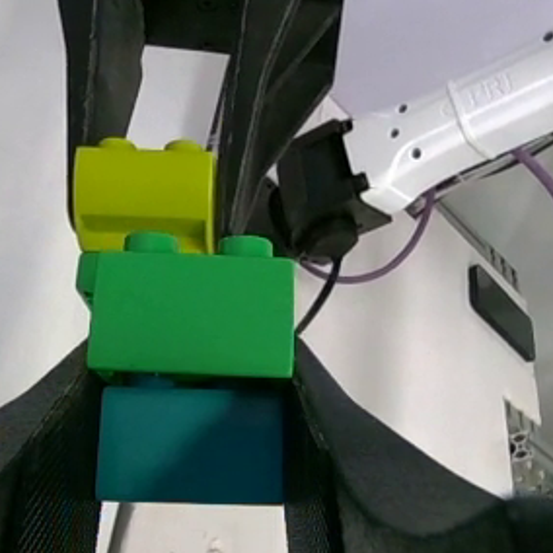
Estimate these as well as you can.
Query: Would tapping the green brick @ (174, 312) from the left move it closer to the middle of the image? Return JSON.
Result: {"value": "yes"}
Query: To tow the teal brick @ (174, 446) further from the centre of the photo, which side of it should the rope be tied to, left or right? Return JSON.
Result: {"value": "left"}
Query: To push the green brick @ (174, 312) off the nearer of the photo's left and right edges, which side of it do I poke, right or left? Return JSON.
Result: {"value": "right"}
